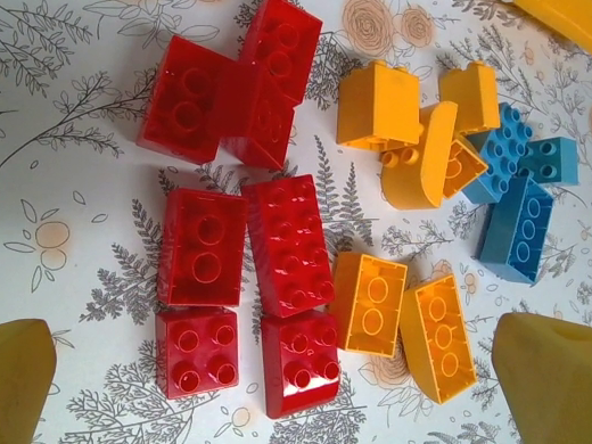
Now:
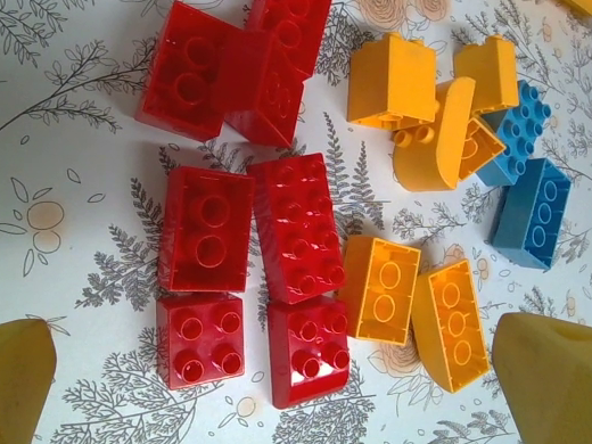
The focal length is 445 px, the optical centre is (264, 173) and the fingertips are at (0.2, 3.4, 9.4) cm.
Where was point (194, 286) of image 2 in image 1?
[190, 300]
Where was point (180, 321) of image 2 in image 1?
[177, 333]
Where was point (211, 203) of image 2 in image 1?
[207, 222]
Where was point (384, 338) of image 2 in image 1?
[372, 350]
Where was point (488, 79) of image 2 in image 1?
[471, 102]
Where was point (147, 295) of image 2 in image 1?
[147, 309]
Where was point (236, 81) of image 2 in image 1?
[230, 109]
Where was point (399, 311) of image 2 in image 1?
[387, 324]
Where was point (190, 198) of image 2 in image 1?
[187, 218]
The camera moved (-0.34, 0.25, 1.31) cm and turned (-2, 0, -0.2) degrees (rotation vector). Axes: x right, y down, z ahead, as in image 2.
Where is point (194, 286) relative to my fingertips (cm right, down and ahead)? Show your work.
Same point in image 1: (190, 300)
Lens distortion: small
With the camera's turn undone = (190, 300) rotated by (2, 0, 0.2) degrees = (190, 283)
Disparity in x = 190 - 194 = -4 px, too small to triangulate
Depth by eye ≈ 17.1 cm
Right of the camera = (x - centre x) · depth / focal length = (194 - 264) · 17.1 / 445 = -2.7 cm
Down from the camera = (y - centre y) · depth / focal length = (286 - 173) · 17.1 / 445 = 4.3 cm
From the fingertips = (right, down, depth) - fingertips = (-2.7, 4.3, 17.1) - (0.2, 3.4, 9.4) = (-2.9, 0.9, 7.7) cm
Would closing now pinch that exact spot? no
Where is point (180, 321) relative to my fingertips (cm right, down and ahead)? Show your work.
Same point in image 1: (177, 333)
Lens distortion: small
With the camera's turn undone = (177, 333) rotated by (2, 0, 0.2) degrees = (178, 315)
Disparity in y = 315 - 321 = -6 px, too small to triangulate
Depth by eye ≈ 16.8 cm
Right of the camera = (x - centre x) · depth / focal length = (180 - 264) · 16.8 / 445 = -3.2 cm
Down from the camera = (y - centre y) · depth / focal length = (321 - 173) · 16.8 / 445 = 5.6 cm
From the fingertips = (right, down, depth) - fingertips = (-3.2, 5.6, 16.8) - (0.2, 3.4, 9.4) = (-3.4, 2.2, 7.4) cm
Would closing now pinch that exact spot? no
